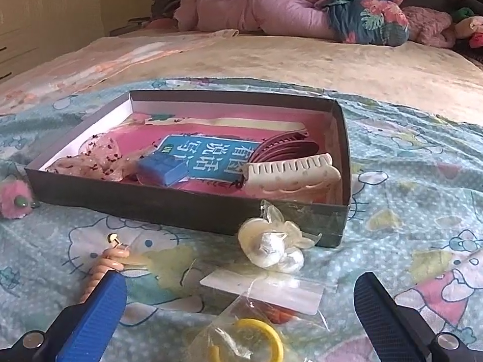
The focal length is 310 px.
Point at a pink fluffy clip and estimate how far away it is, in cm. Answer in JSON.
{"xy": [15, 196], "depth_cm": 23.8}
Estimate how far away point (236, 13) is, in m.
1.201
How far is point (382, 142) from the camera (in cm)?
35.6
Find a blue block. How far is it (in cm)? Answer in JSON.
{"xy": [159, 169], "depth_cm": 27.1}
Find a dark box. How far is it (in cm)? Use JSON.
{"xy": [179, 208], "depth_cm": 23.1}
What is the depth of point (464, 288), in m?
0.163
